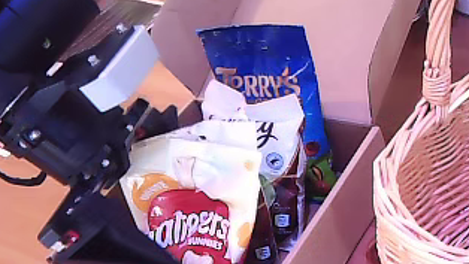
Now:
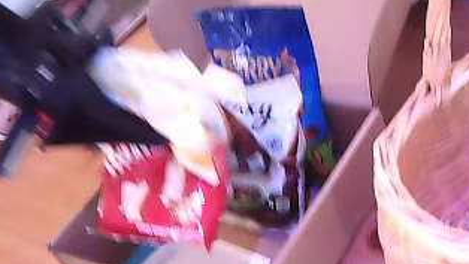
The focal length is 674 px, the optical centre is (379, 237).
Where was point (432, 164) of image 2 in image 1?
[431, 182]
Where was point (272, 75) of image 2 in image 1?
[273, 93]
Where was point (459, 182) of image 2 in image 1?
[458, 200]
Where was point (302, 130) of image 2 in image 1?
[303, 147]
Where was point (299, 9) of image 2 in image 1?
[300, 28]
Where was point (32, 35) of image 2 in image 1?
moved
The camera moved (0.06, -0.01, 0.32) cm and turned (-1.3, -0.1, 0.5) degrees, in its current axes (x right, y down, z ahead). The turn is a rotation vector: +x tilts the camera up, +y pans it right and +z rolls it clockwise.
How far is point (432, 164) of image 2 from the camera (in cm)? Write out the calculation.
Same point in image 1: (431, 182)
Lens distortion: small
With the camera's turn undone = (431, 182) rotated by (1.3, 0.1, -0.5) degrees = (432, 166)
Shift in y = 166 - 164 = 2 px, too small to triangulate
Depth ≈ 47.9 cm
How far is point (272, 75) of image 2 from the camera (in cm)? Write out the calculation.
Same point in image 1: (273, 93)
Lens distortion: small
With the camera's turn undone = (273, 93) rotated by (1.3, 0.1, -0.5) degrees = (272, 78)
Shift in y = 78 - 75 = 3 px, too small to triangulate
Depth ≈ 54.9 cm
